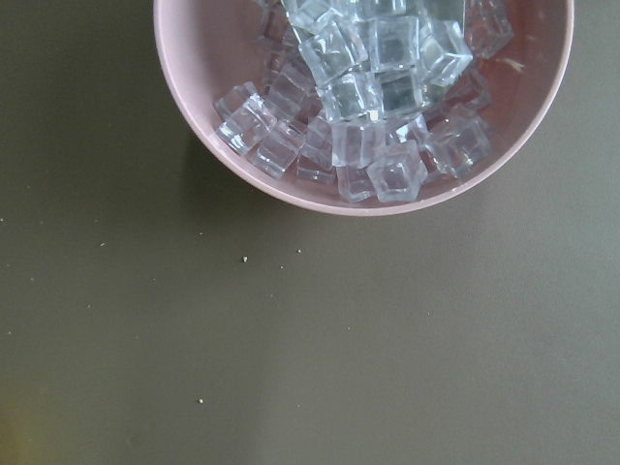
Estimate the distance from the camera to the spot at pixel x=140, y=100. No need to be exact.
316mm
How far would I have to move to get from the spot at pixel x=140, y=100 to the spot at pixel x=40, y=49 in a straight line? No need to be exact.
82mm
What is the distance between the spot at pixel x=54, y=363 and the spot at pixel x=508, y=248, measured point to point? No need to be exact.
322mm
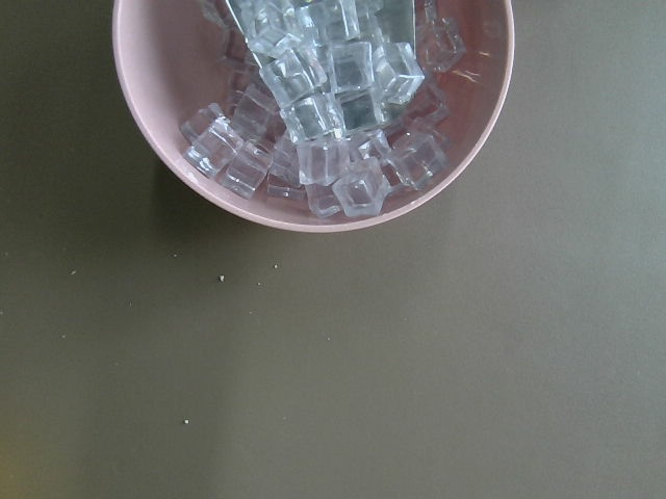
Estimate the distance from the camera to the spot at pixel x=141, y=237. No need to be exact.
330mm
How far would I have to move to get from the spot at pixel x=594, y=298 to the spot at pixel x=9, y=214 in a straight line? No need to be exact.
413mm
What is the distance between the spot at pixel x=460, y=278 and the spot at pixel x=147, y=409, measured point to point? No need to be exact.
235mm
